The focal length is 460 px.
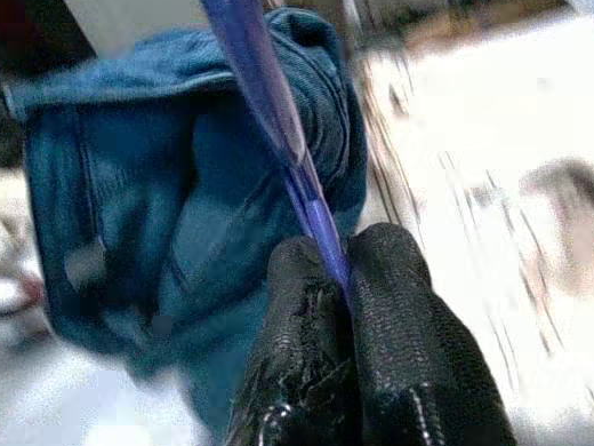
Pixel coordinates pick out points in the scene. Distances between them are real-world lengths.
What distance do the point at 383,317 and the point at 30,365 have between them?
28.6cm

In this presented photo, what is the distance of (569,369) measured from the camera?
0.691ft

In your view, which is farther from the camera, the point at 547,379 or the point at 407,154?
the point at 407,154

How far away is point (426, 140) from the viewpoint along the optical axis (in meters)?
0.311

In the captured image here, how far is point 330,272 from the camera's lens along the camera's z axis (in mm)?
80

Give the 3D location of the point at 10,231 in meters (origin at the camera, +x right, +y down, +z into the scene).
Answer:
(-0.242, 0.007, 0.403)

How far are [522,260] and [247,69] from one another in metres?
0.215

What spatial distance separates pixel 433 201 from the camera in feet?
0.901

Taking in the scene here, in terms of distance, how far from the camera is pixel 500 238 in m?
0.248

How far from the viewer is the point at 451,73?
36.1cm

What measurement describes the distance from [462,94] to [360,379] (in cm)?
32.5

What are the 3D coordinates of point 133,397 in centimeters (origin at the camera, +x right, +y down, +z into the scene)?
(-8.9, 9.5, 25.8)

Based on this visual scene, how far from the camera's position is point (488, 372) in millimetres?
61

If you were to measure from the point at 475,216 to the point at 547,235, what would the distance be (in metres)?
0.039

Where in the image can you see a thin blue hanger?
(259, 74)

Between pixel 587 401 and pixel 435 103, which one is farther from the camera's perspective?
pixel 435 103

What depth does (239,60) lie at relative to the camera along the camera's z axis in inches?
2.72
